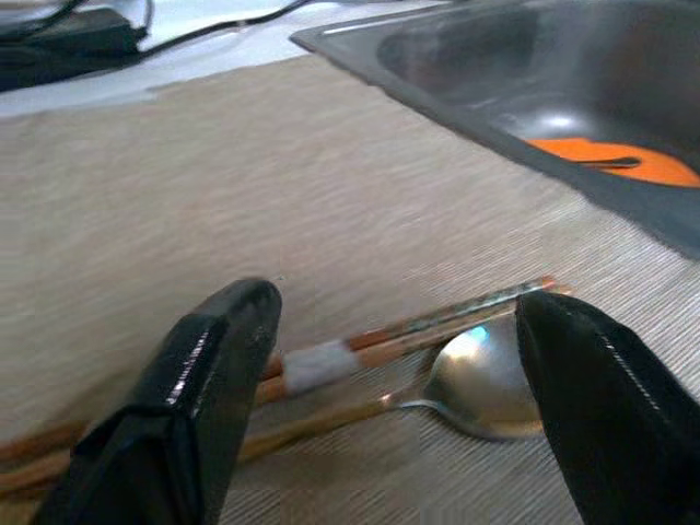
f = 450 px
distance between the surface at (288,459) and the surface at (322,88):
11 inches
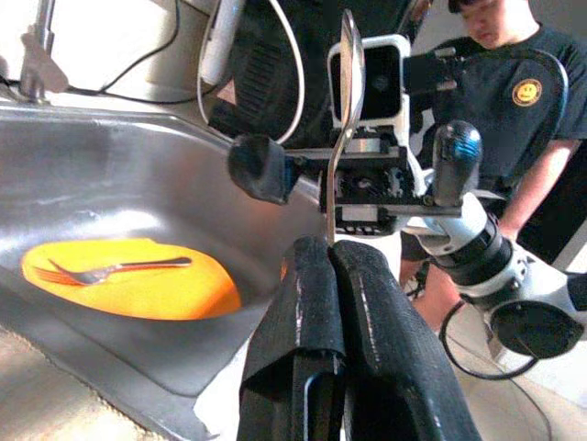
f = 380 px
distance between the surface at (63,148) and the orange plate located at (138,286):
9 inches
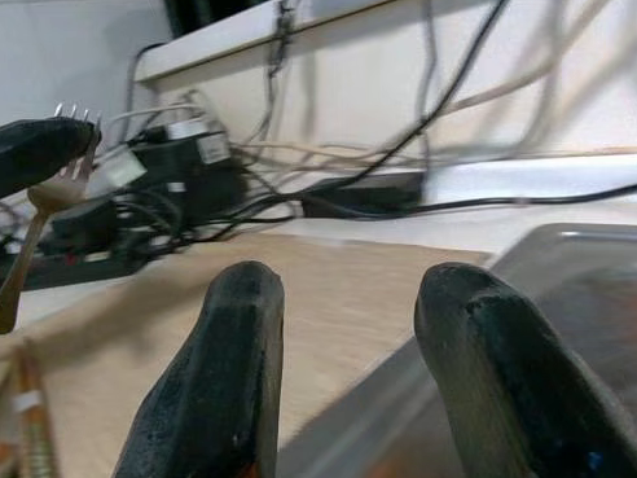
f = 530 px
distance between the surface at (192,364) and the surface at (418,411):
8 inches
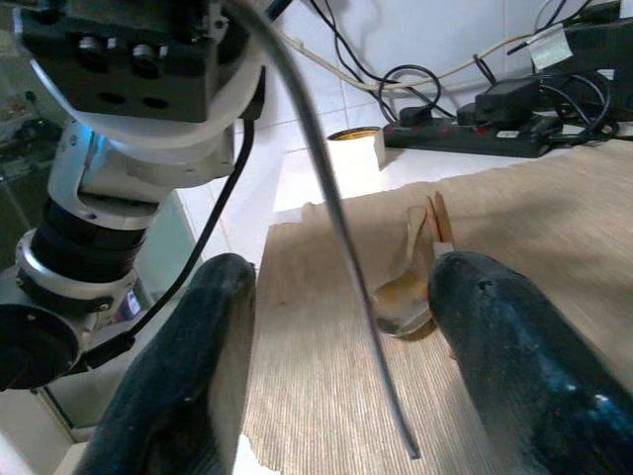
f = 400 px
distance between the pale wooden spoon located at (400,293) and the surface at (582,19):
20 inches
